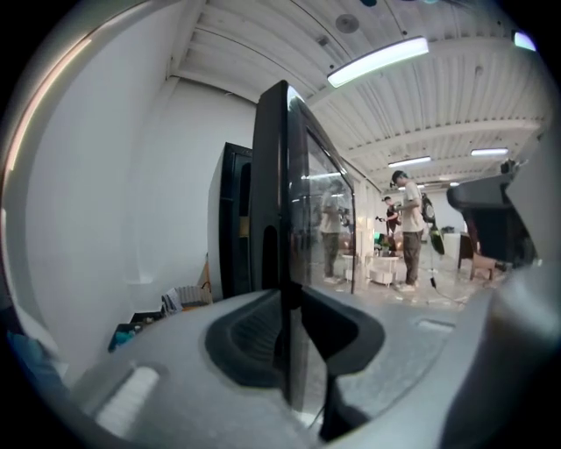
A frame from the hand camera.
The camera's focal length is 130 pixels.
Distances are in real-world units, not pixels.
The direct distance between the point at <170, 164> and the point at <201, 213> works out to 0.62 metres.
Depth-wise, of the point at <170, 164> and the point at <388, 170>, the nearer is the point at <170, 164>.
Relative to the camera, the point at <201, 213> sits at a depth of 1.27 metres.
In this image, the depth of the point at <202, 270> is roughly 1.25 metres.
From the lens, the point at <188, 126> is about 1.10 metres away.
The direct distance between the point at <188, 126> and the point at <237, 117> works out to 0.67 metres.
Relative to the camera, the point at <237, 117> sits at a depth of 1.46 metres.
The range from the camera to the point at <287, 124> is 0.11 metres.
